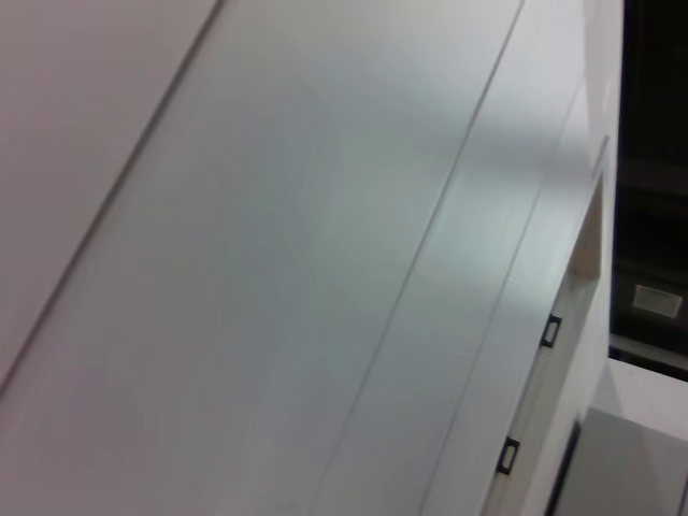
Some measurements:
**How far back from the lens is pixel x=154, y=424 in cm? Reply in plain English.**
Depth: 36.1cm.

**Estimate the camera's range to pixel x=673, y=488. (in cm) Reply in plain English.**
Its depth is about 199.2cm.

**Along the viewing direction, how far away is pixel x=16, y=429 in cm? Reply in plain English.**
It's 29.0cm away.

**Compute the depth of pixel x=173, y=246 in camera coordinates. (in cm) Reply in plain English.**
Roughly 33.9cm.

